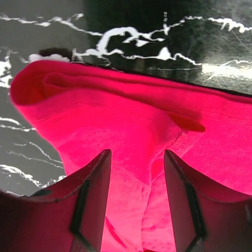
Along the approach vector, what's the offset from the TCP to the cloth at x=127, y=105? Roughly is fine. Spell it out.
Answer:
one inch
